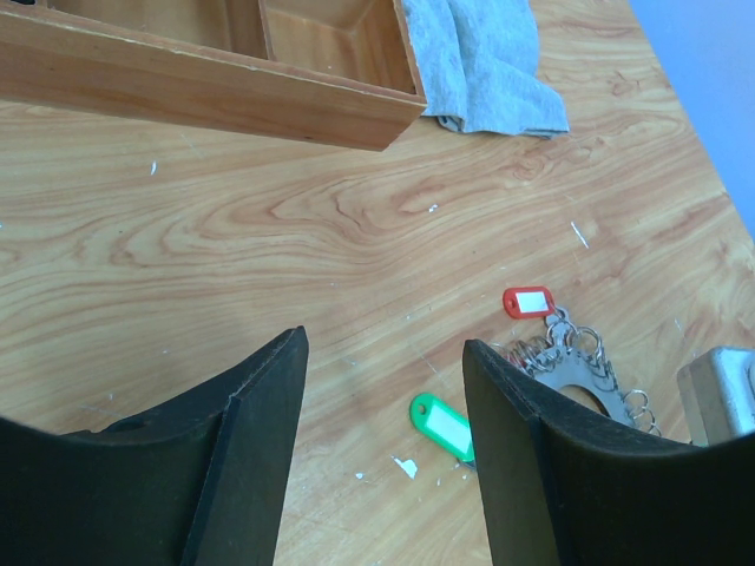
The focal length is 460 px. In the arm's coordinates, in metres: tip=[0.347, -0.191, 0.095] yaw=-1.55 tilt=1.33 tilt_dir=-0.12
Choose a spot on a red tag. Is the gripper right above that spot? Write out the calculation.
Red tag: pixel (523, 301)
Going straight down, the gripper lands at: (292, 388)
Error right in the image ≈ 0.156 m
Error up in the image ≈ 0.079 m
Image right, in the arm's axes = (cos(yaw), sin(yaw)) = (cos(-1.55), sin(-1.55)) = (0.021, -1.000)
Image up, in the arm's axes = (-sin(yaw), cos(yaw)) = (1.000, 0.021)
Move = error right × image right + error up × image up = 0.156 × (0.021, -1.000) + 0.079 × (1.000, 0.021) = (0.082, -0.154) m
Target = tip + move = (0.347, -0.191) + (0.082, -0.154) = (0.429, -0.345) m
Length of the move = √(0.082² + (-0.154)²) = 0.174 m
Lined up (within 0.02 m)? 0.174 ≥ 0.02, so no
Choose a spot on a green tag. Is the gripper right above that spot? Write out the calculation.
Green tag: pixel (431, 415)
Going straight down, the gripper lands at: (292, 388)
Error right in the image ≈ 0.078 m
Error up in the image ≈ -0.005 m
Image right, in the arm's axes = (cos(yaw), sin(yaw)) = (cos(-1.55), sin(-1.55)) = (0.021, -1.000)
Image up, in the arm's axes = (-sin(yaw), cos(yaw)) = (1.000, 0.021)
Move = error right × image right + error up × image up = 0.078 × (0.021, -1.000) + (-0.005) × (1.000, 0.021) = (-0.003, -0.078) m
Target = tip + move = (0.347, -0.191) + (-0.003, -0.078) = (0.344, -0.269) m
Length of the move = √((-0.003)² + (-0.078)²) = 0.078 m
Lined up (within 0.02 m)? 0.078 ≥ 0.02, so no
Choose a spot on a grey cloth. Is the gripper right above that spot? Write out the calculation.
Grey cloth: pixel (476, 46)
Going straight down, the gripper lands at: (292, 388)
Error right in the image ≈ 0.097 m
Error up in the image ≈ 0.255 m
Image right, in the arm's axes = (cos(yaw), sin(yaw)) = (cos(-1.55), sin(-1.55)) = (0.021, -1.000)
Image up, in the arm's axes = (-sin(yaw), cos(yaw)) = (1.000, 0.021)
Move = error right × image right + error up × image up = 0.097 × (0.021, -1.000) + 0.255 × (1.000, 0.021) = (0.257, -0.092) m
Target = tip + move = (0.347, -0.191) + (0.257, -0.092) = (0.604, -0.283) m
Length of the move = √(0.257² + (-0.092)²) = 0.273 m
Lined up (within 0.02 m)? 0.273 ≥ 0.02, so no
